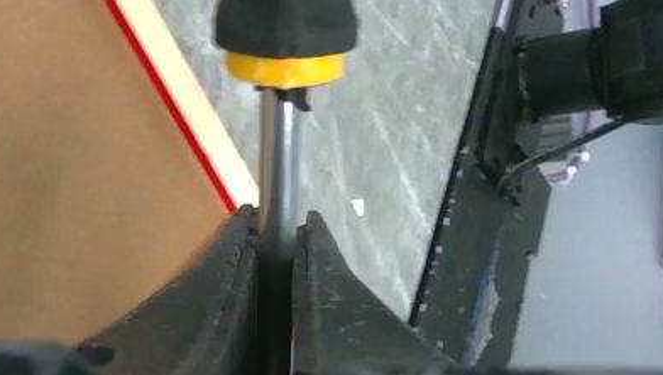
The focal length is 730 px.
the spot at pixel (362, 51) range from camera (cm): 43.1
Euclidean the spot at pixel (452, 171)–the spot at pixel (202, 274) (cm): 41.4
the spot at pixel (569, 181) depth (cm): 64.7
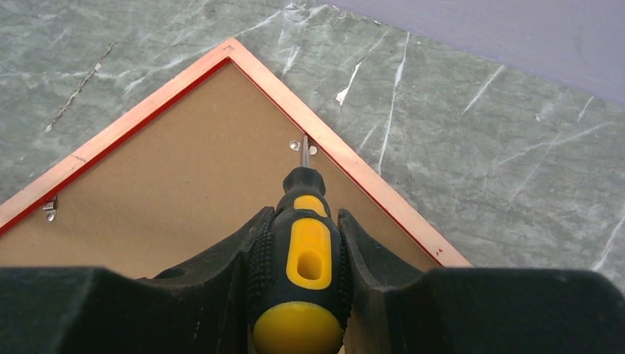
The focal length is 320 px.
the spot at pixel (64, 51) range from camera (cm): 29.8
Euclidean the spot at pixel (296, 220)–the screwdriver seen at (306, 254) (cm): 1.7
the screwdriver seen at (306, 254) depth (cm): 9.7
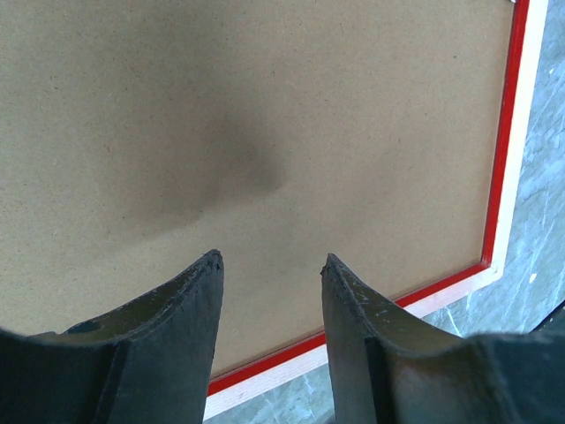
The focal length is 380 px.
the backing board seen at (180, 132) range from camera (cm): 15.4
Euclidean the backing board seen at (180, 132)–the spot at pixel (141, 268) (cm): 6.2
the spot at pixel (406, 249) depth (cm): 23.5
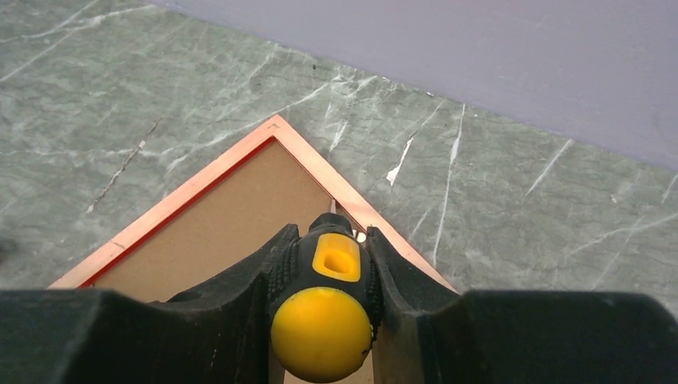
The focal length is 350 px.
the yellow-and-black screwdriver seen at (324, 321) range from camera (cm): 8.5
Euclidean the yellow-and-black screwdriver seen at (324, 321)–the spot at pixel (188, 297) (cm): 3.2
the spot at pixel (625, 93) depth (cm): 25.4
